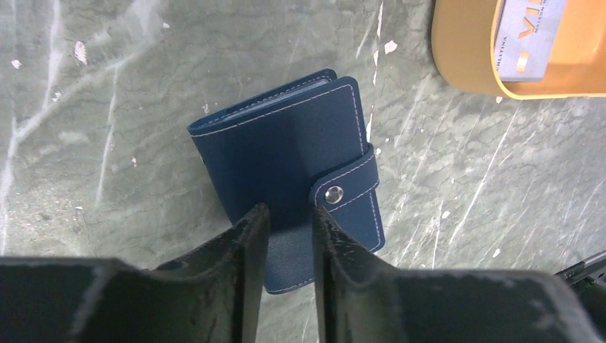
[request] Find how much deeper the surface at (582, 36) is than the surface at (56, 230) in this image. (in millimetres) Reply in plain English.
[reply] 108 millimetres farther.
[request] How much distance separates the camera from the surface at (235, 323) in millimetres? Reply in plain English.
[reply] Approximately 77 millimetres.
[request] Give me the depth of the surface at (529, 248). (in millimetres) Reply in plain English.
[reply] I'd say 330 millimetres.
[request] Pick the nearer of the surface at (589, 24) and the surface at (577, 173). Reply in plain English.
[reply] Closer: the surface at (589, 24)
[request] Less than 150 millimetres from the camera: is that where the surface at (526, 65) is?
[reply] no
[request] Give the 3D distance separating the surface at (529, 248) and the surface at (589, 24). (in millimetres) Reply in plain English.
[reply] ~218 millimetres
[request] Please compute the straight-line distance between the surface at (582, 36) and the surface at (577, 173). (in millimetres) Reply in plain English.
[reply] ~153 millimetres
